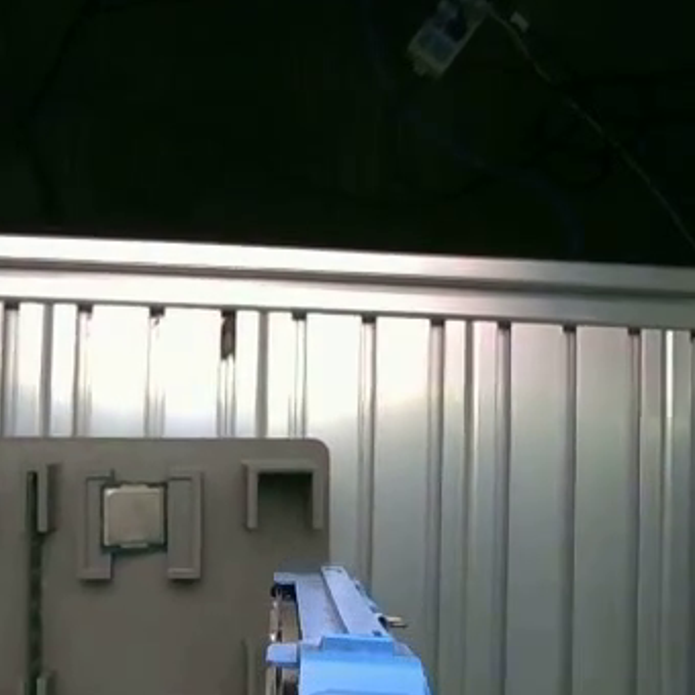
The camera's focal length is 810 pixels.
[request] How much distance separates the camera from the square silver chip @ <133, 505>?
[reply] around 43.1 cm
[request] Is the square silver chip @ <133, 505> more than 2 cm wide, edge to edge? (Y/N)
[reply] Y
